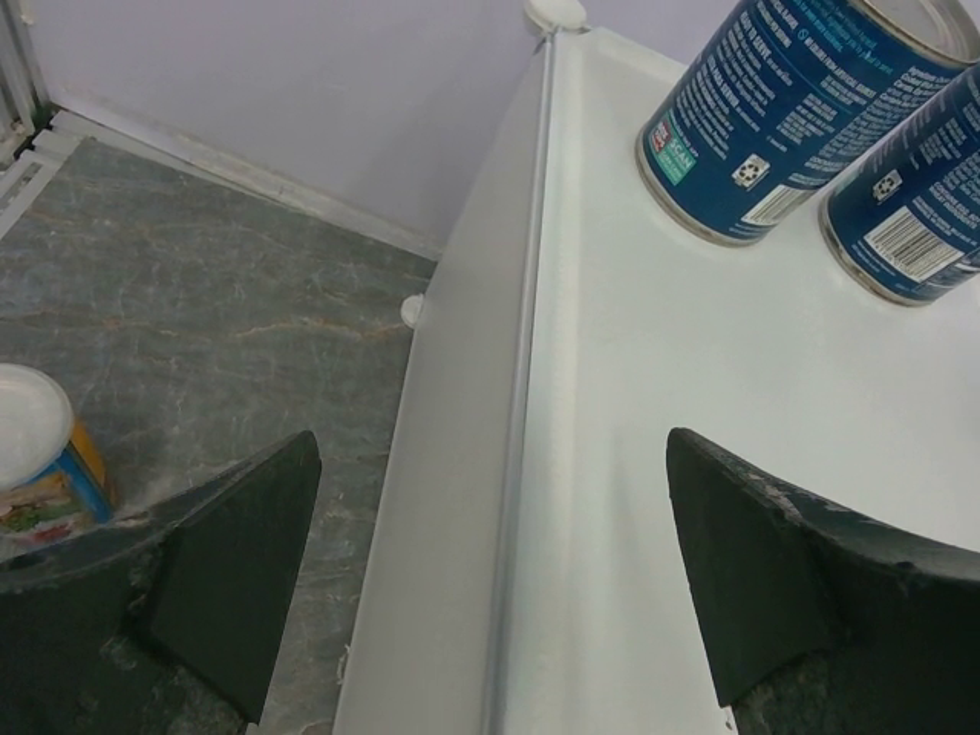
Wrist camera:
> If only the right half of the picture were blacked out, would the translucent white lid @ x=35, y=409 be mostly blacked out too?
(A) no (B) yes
(A)
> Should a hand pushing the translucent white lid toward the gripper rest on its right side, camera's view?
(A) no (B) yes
(A)
